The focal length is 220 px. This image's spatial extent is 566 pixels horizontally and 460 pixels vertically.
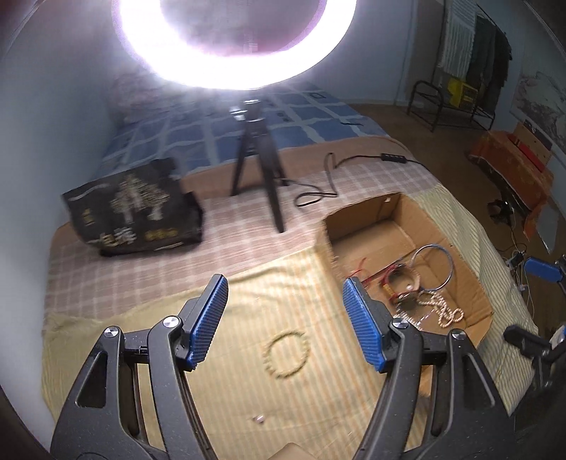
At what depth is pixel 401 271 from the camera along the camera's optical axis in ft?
0.938

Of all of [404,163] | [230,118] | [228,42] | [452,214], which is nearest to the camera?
[228,42]

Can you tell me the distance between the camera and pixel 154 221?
0.279 m

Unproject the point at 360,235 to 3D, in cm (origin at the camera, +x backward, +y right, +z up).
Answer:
(-33.4, 12.3, -1.8)

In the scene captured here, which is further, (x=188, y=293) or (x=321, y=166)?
(x=321, y=166)

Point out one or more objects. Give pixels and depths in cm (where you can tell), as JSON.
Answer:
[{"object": "striped cloth", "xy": [234, 294], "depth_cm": 27.9}, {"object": "bracelet", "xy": [286, 355]}, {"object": "tiny stud", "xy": [259, 419]}, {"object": "dark bag", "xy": [136, 209], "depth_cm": 26.4}]

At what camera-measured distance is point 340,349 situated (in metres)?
0.230

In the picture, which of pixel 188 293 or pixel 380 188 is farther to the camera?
pixel 380 188

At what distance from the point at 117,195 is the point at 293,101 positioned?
75.5 cm

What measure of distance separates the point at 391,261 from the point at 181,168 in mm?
488

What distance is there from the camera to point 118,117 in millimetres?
695

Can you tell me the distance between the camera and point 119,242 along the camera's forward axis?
284 millimetres

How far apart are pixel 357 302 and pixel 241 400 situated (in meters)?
0.214

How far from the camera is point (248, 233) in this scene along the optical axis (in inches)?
13.70

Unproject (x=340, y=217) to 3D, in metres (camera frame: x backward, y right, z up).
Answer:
(-0.296, 0.080, 0.009)

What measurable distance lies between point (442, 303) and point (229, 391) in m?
0.316

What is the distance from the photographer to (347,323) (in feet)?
0.823

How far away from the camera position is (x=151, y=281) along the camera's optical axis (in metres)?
0.286
